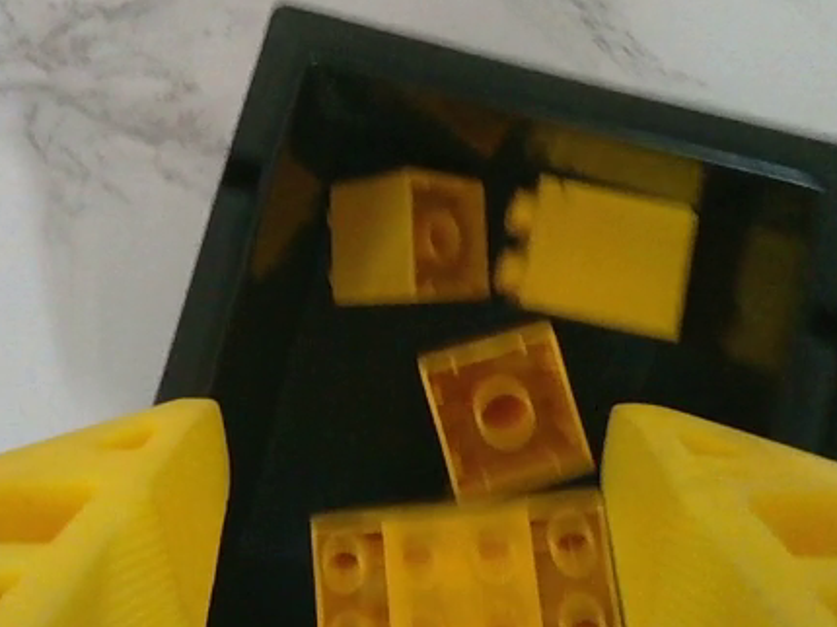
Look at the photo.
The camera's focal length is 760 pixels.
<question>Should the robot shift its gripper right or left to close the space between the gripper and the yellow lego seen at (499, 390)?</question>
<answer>Right.</answer>
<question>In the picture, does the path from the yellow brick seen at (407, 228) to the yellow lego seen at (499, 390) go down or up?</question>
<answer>Down.</answer>
